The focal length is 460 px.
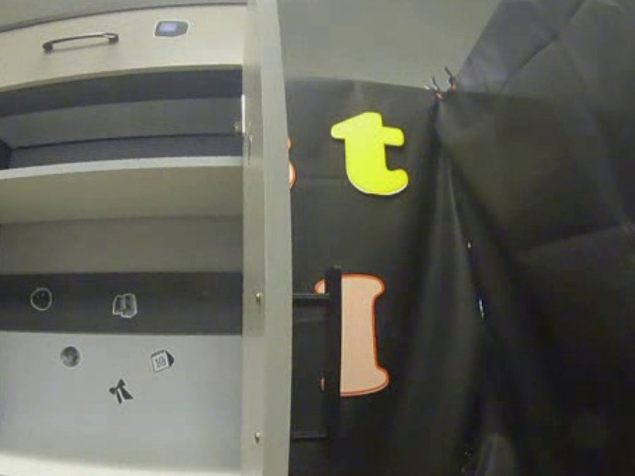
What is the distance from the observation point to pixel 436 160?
1.221m

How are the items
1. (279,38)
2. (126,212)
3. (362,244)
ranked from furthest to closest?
(362,244) > (126,212) > (279,38)

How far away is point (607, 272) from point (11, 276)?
103.1 cm

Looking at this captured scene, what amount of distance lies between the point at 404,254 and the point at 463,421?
0.491 metres

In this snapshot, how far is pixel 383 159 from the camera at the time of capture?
1217 millimetres

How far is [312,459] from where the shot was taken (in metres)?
0.957

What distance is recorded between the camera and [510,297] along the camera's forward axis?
0.874 meters

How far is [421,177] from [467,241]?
24.4 cm

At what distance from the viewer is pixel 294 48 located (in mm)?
1368

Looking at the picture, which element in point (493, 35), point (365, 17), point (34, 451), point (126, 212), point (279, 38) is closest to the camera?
point (279, 38)

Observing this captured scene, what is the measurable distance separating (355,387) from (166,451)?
54.6 centimetres

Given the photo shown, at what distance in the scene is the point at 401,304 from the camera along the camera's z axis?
109.9cm

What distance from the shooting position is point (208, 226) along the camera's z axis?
0.789 metres

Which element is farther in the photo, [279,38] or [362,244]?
[362,244]

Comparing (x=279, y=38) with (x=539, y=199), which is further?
(x=539, y=199)

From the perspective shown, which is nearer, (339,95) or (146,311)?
(146,311)

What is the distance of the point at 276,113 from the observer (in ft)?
0.878

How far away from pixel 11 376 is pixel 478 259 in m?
1.049

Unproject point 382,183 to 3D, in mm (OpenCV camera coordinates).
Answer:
(177, -170, 1195)

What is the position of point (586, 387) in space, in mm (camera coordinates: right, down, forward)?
(461, 244, 607)

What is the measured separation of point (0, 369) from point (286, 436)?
0.746 meters

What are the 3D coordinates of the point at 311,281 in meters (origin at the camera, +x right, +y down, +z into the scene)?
(-0.014, 0.121, 1.095)

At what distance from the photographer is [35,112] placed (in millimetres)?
602
